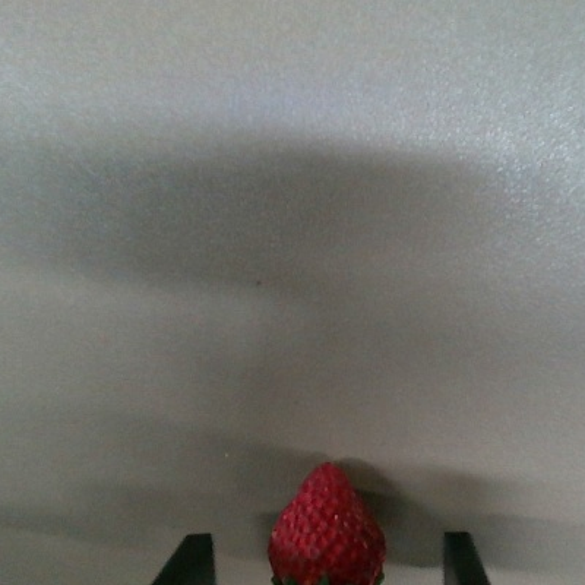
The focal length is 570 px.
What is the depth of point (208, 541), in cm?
15.5
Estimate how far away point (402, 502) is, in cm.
16.3
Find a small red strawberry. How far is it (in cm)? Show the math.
Location: (328, 541)
Endpoints: (272, 581), (371, 517)
Apparent span = sqrt((371 - 272)^2 + (581 - 517)^2) = 118 px
True span ≈ 3.1 cm
Depth = focal length * true span / apparent span = 570 * 3.1 / 118 = 15.0 cm
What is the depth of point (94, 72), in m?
0.134
